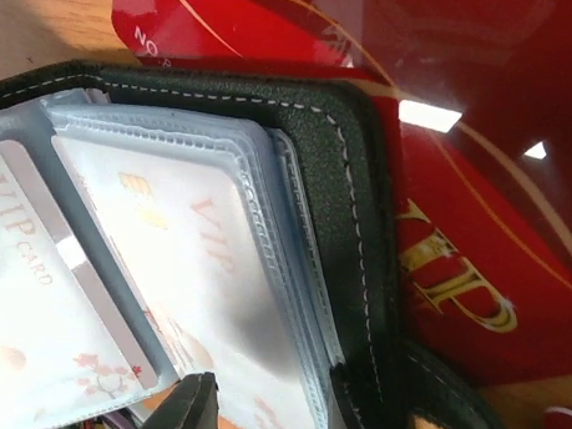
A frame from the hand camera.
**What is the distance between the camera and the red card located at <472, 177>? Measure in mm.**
Approx. 55 mm.

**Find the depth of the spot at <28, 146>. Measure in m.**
Approx. 0.098 m.

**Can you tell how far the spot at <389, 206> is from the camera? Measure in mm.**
Approx. 65 mm.

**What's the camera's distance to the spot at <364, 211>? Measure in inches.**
Approx. 2.6 in.

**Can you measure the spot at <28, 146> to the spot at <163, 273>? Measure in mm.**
Approx. 38 mm.

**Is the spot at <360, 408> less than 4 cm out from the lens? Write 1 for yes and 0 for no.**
0

